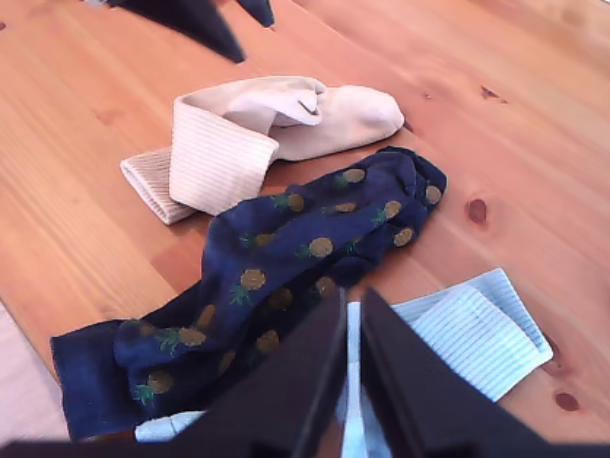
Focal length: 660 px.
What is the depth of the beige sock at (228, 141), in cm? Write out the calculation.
Actual size: about 18.7 cm
Endpoints: (132, 185), (352, 86)
Size in the image = sqrt((352 - 132)^2 + (185 - 86)^2) = 241 px
Depth = focal length * actual size / size in the image = 660 * 18.7 / 241 = 51.2 cm
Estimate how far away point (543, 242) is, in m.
0.482
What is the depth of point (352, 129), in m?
0.531
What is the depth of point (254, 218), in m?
0.433
